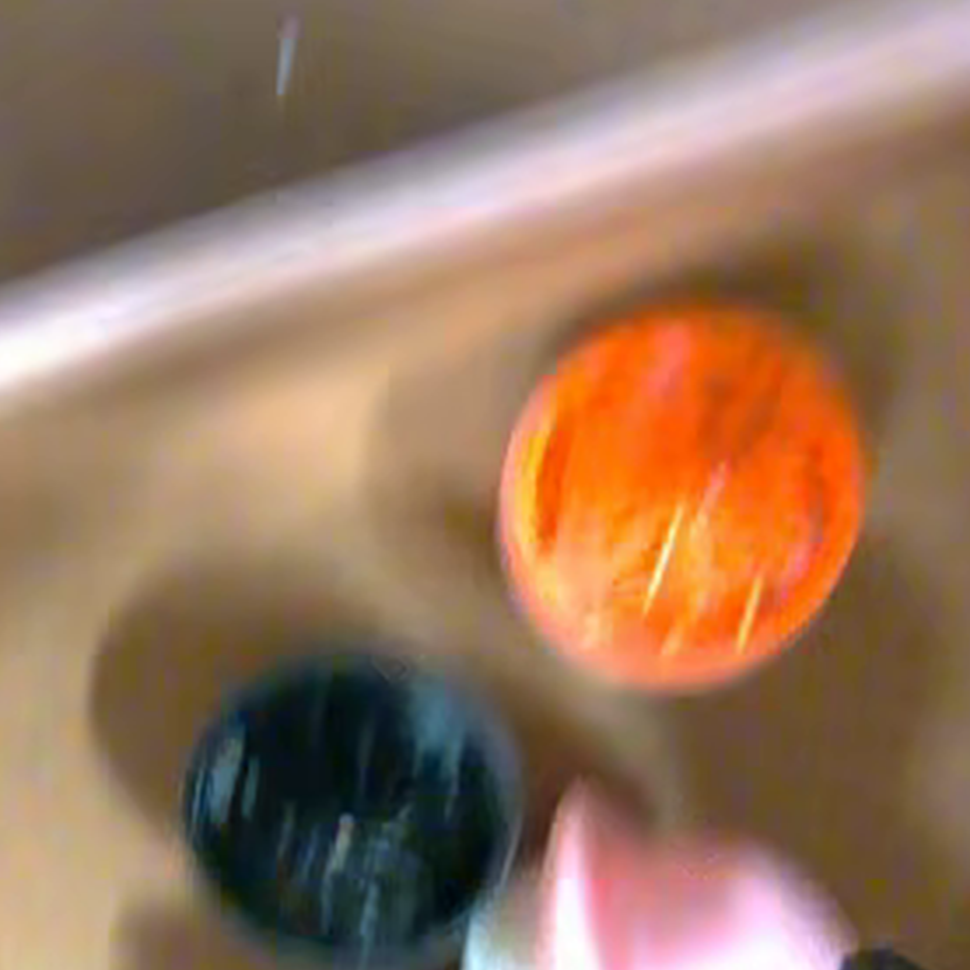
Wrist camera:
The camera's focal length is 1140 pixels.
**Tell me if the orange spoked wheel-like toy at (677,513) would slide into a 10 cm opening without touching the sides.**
yes

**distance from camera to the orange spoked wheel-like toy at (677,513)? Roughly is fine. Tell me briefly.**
The orange spoked wheel-like toy at (677,513) has a depth from the camera of 17 cm.

